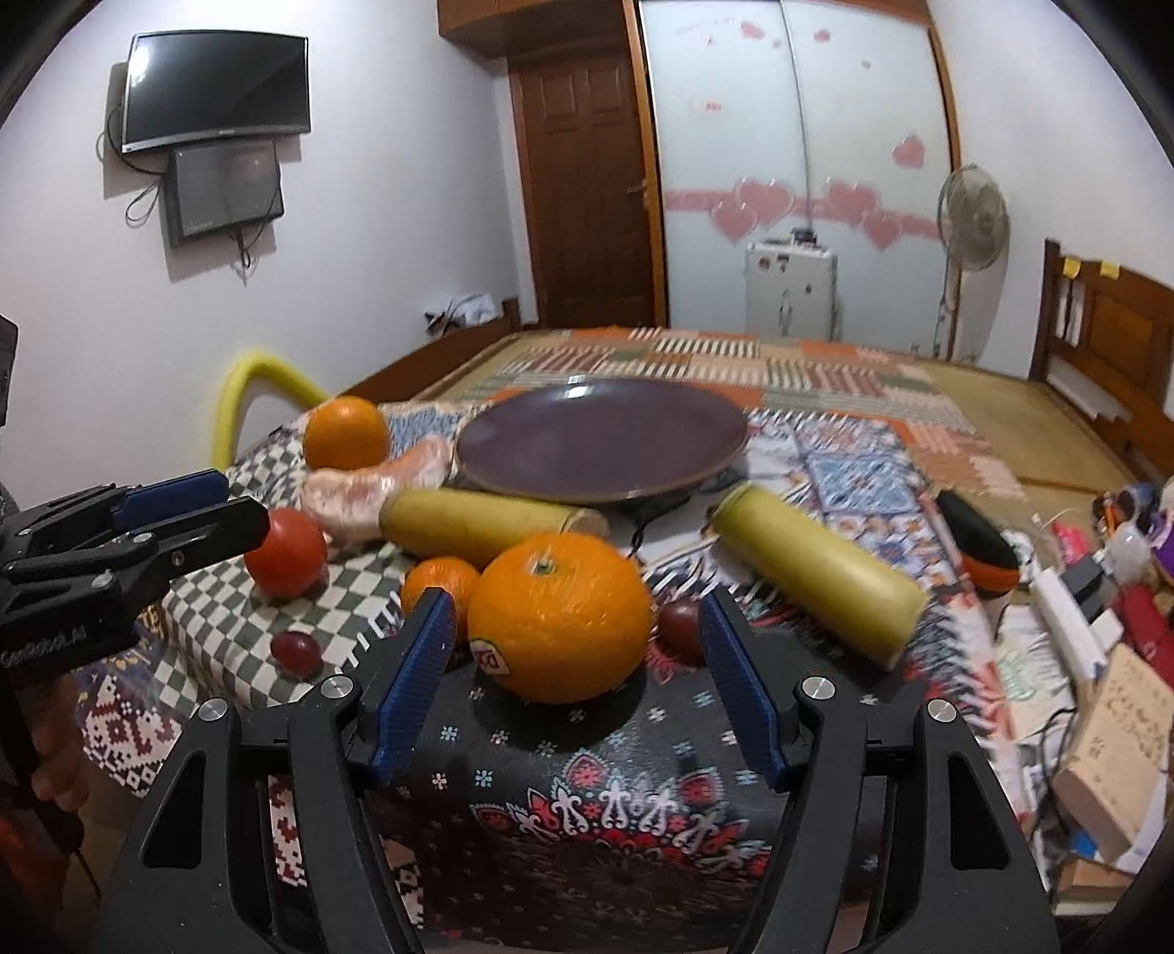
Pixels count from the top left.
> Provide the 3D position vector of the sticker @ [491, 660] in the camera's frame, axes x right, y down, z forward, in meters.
(-0.025, 0.054, 0.132)
